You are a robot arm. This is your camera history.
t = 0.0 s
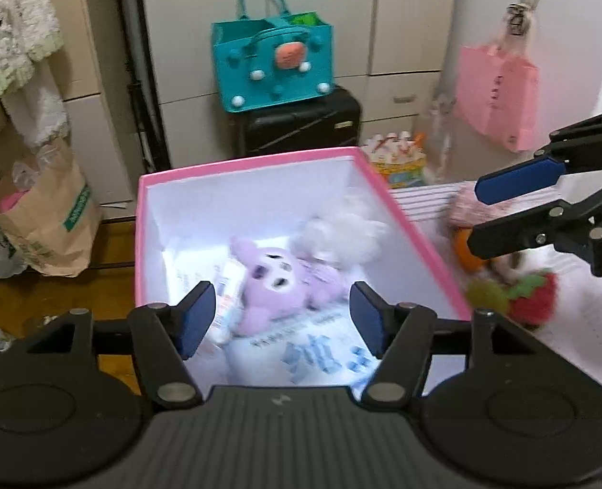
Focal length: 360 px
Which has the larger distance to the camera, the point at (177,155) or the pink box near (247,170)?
point at (177,155)
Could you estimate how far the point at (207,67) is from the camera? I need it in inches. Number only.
35.1
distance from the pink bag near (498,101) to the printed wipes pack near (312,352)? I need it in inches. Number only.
39.3
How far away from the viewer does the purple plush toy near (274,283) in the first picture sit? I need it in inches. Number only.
12.2
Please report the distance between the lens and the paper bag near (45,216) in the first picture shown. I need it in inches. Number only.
30.4
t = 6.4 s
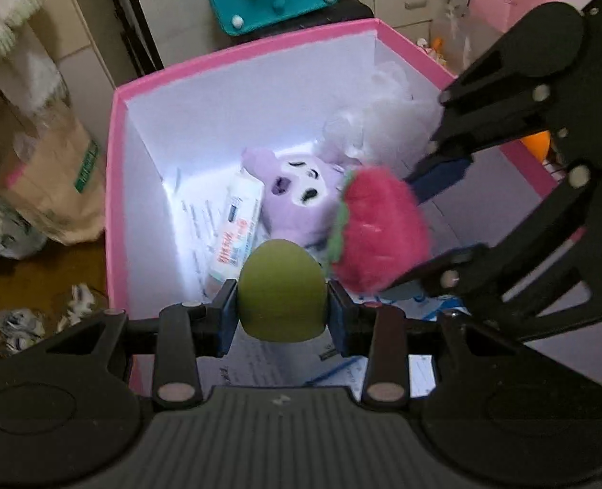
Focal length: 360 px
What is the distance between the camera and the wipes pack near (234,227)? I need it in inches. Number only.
8.6
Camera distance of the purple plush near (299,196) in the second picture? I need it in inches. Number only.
9.2
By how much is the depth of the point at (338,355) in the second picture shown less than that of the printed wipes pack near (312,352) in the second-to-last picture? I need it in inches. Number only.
3.5
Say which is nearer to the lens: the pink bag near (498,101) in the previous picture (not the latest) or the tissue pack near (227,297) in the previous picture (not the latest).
tissue pack
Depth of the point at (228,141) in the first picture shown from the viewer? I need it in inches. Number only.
43.2
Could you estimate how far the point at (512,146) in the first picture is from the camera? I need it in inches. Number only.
35.2
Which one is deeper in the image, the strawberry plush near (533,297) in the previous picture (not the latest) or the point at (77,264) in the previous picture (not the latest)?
point at (77,264) in the previous picture (not the latest)
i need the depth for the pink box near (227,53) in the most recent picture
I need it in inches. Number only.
8.5
